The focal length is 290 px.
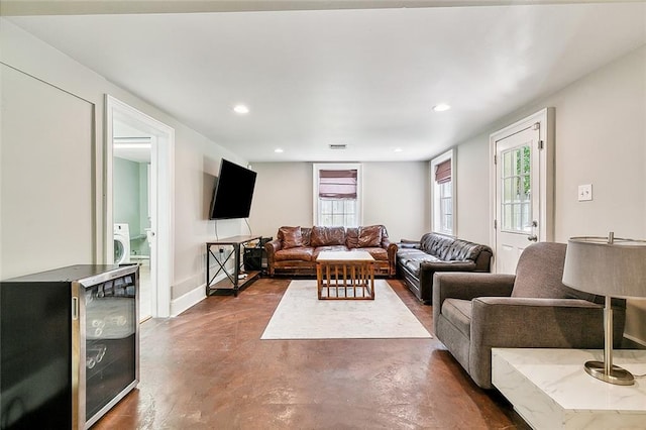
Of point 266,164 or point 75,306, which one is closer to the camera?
point 75,306

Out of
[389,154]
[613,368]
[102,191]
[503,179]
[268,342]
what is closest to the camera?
[613,368]

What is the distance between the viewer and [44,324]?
4.82ft

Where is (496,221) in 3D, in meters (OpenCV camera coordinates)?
(2.08, 0.08, 3.45)

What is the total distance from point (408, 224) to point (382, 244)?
0.92 m

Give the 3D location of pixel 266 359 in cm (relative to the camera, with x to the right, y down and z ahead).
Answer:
(-45, 115, 229)

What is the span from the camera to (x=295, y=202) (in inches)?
245

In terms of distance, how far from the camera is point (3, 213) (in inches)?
61.9

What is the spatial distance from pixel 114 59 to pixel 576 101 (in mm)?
3488

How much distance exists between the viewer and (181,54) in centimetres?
187

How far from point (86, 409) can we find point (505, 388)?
2.27 metres

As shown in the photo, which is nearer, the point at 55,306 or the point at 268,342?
the point at 55,306

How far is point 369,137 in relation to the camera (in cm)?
408

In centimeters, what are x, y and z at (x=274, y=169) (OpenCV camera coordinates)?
(-106, -99, 622)

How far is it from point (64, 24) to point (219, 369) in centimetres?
238

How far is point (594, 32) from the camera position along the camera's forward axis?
167 centimetres

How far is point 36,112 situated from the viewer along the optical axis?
174 centimetres

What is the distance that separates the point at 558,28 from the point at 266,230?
17.9 feet

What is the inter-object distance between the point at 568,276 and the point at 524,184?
5.98 feet

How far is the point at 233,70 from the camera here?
209 centimetres

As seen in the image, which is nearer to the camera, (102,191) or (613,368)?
(613,368)

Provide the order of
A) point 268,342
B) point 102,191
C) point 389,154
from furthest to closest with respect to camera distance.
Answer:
1. point 389,154
2. point 268,342
3. point 102,191

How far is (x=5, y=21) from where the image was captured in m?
1.59
